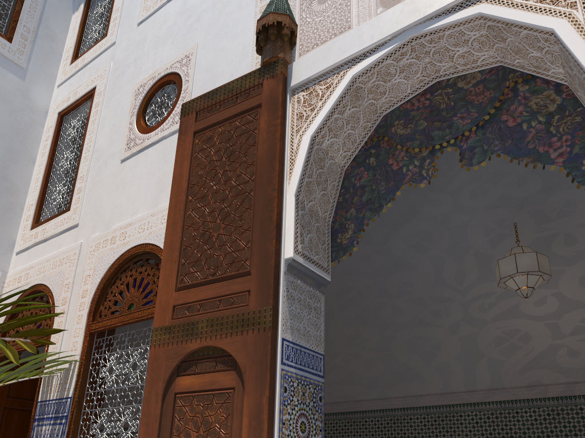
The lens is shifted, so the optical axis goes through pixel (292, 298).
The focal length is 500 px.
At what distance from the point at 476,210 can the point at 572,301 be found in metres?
1.04

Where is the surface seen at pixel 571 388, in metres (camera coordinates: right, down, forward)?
(1.79, 0.58, 3.21)

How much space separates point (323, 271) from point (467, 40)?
3.21 feet

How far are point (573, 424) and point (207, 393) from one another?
99.3 inches

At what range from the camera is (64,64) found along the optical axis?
3861 mm

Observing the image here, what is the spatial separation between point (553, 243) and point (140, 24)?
319 centimetres

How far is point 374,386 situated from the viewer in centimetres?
404

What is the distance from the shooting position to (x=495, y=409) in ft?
11.3

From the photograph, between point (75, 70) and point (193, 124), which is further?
point (75, 70)

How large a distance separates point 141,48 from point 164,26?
0.22 m

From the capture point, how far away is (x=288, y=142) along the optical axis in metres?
2.03

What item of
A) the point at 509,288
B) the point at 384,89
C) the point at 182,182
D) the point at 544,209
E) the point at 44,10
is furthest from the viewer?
the point at 44,10

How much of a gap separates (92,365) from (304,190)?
138 centimetres

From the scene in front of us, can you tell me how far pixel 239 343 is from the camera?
1747mm

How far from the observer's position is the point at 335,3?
6.99 ft

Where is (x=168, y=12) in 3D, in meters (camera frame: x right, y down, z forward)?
(-0.77, -1.76, 3.08)

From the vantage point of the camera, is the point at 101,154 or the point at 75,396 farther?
the point at 101,154

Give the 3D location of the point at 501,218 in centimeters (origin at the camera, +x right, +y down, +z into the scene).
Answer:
(160, -61, 384)

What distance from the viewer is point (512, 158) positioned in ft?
5.71

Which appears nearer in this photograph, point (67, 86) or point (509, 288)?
point (509, 288)

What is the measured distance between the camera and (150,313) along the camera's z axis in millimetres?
2235

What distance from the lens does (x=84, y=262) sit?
2.74 m

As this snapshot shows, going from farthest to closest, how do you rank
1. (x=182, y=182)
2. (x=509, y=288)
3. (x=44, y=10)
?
(x=44, y=10), (x=509, y=288), (x=182, y=182)
